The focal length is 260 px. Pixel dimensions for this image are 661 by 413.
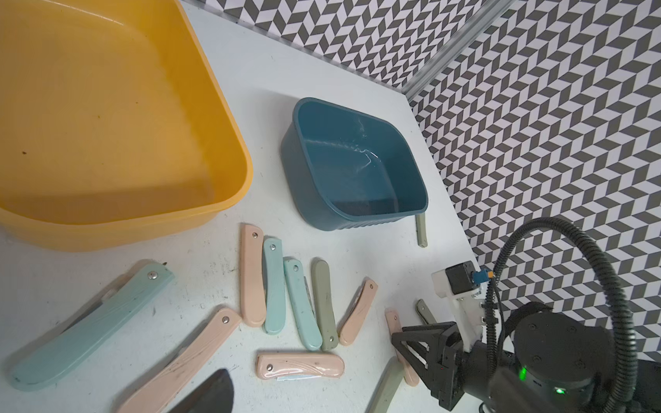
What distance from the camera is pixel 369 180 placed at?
1.531ft

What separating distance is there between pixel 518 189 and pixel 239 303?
670mm

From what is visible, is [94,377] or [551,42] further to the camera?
[551,42]

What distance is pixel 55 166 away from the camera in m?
0.217

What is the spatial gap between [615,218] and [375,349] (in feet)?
1.868

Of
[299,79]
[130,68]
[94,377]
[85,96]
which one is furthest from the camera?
[299,79]

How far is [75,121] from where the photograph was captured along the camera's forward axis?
237 mm

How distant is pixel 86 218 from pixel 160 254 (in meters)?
0.056

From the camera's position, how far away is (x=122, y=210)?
0.754ft

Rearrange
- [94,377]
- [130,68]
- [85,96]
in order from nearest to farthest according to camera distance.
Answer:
[94,377], [85,96], [130,68]

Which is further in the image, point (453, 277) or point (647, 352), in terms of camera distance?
point (647, 352)

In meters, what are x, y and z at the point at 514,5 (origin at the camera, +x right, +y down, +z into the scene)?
(0.412, -0.421, 0.589)

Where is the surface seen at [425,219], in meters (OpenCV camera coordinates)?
(0.205, 0.027, 0.550)

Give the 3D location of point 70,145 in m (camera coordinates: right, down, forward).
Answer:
(-0.209, -0.045, 0.228)

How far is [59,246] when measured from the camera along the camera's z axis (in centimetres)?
18.2

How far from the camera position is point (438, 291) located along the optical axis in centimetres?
29.9

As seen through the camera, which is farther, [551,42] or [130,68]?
[551,42]

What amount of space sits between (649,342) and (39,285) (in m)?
0.903

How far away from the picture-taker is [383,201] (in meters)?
0.465

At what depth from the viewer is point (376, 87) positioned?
2.099ft

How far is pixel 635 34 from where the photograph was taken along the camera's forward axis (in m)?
0.462

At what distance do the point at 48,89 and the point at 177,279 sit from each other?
7.00 inches

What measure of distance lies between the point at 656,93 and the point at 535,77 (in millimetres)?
195
